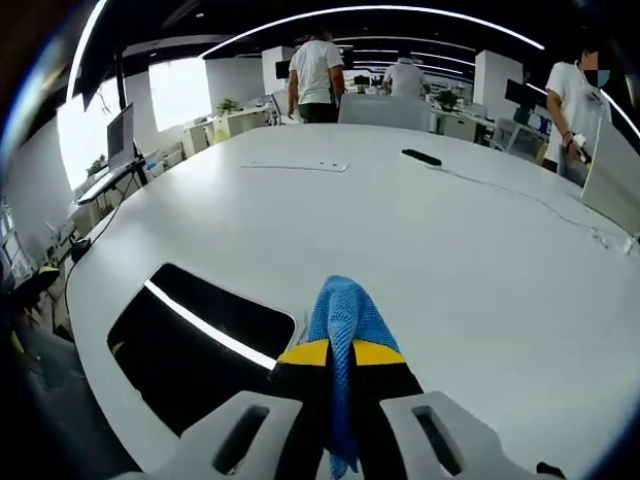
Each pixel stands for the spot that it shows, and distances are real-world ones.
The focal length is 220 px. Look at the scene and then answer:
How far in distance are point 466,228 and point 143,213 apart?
0.675 meters

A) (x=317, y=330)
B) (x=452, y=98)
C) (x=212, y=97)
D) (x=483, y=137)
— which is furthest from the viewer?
(x=212, y=97)

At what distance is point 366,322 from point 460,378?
10.5 cm

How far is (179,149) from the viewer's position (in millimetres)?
3896

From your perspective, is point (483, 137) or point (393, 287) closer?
point (393, 287)

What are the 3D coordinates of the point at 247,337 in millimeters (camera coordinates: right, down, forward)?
(-63, 83, 166)

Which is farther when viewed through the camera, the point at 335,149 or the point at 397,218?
the point at 335,149

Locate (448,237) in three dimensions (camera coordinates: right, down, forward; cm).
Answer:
(16.8, -0.4, 24.8)

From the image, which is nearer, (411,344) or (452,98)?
(411,344)

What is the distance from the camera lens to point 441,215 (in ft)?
0.942

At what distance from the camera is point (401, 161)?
0.473 m

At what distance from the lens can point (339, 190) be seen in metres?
0.368

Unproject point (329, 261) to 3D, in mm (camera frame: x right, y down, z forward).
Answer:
(10, 23, 237)

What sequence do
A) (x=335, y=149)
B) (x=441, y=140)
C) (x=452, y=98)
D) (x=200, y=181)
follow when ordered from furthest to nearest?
(x=452, y=98) → (x=441, y=140) → (x=335, y=149) → (x=200, y=181)

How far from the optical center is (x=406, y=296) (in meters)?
0.190

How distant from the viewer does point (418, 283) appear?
0.653 ft

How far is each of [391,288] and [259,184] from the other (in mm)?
337

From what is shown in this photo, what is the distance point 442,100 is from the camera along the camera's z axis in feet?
7.048

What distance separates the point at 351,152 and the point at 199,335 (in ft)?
1.726

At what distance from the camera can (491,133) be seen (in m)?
2.269

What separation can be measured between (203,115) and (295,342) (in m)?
5.228

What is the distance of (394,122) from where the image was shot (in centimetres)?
86.1

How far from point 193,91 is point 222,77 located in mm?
924
